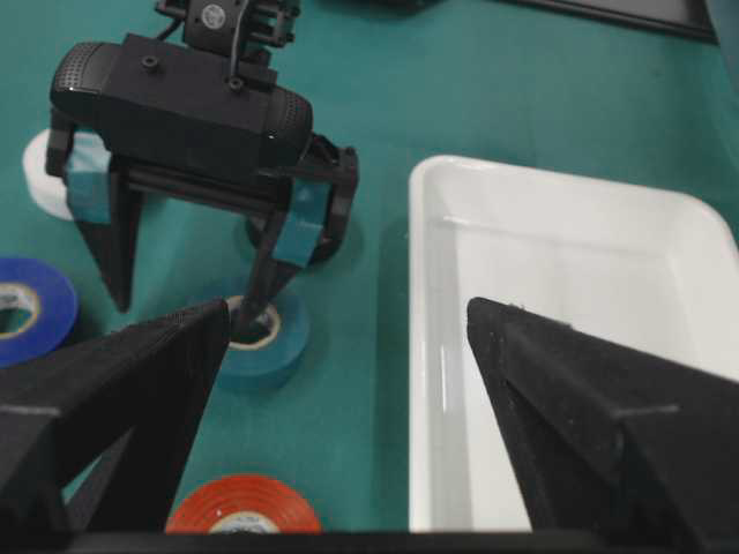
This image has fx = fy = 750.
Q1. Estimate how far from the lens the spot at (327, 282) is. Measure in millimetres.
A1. 462 millimetres or so.

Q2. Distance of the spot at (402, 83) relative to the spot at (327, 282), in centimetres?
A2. Looks like 22.8 centimetres.

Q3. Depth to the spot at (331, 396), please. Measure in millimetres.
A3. The spot at (331, 396) sits about 410 millimetres away.

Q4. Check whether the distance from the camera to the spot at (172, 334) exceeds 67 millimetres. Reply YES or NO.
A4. YES

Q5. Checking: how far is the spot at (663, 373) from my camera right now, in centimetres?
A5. Roughly 10.0 centimetres.

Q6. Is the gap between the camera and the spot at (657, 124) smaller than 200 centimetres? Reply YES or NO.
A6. YES

